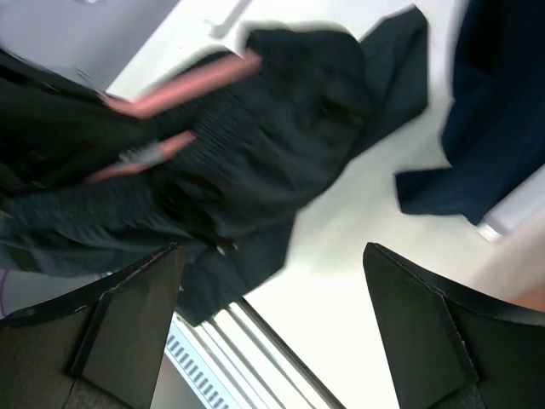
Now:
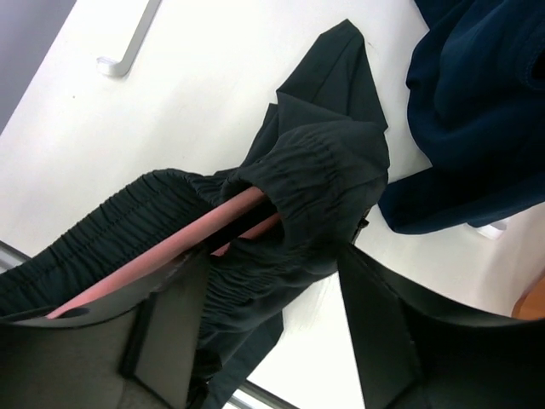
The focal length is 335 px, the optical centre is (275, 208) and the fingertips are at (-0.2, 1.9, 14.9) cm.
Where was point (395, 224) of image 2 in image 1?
[404, 207]
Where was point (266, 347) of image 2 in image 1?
[265, 273]
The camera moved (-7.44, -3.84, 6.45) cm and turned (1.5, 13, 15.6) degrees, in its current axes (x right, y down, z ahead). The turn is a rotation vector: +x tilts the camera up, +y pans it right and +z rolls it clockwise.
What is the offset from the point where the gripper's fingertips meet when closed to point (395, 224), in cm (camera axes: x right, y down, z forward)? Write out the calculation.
Match in image 1: (404, 207)
Lens distortion: small
Without the rotation = (404, 207) rotated by (-1.5, -13, -15.6) degrees = (320, 193)
Shift in x = 320 - 395 = -75 px
Pixels from centre = 320 - 275 = 45 px
Depth = (focal length · move right - pixels from centre · move ahead) / shift = (335 · (-7.44) - 45 · 6.45) / (-75) = (-2492.4 - 290.25) / (-75) = -2782.65 / (-75) = 37.1 cm
Right of the camera = (x - centre x) · depth / focal length = (395 - 275) · 37.1 / 335 = 13.3 cm
Down from the camera = (y - centre y) · depth / focal length = (224 - 208) · 37.1 / 335 = 1.8 cm
Offset = (right, down, depth) - fingertips = (13.3, 1.8, 37.1) - (-0.2, 1.9, 14.9) = (13.5, -0.1, 22.2) cm
Would the fingertips close on that exact spot? no
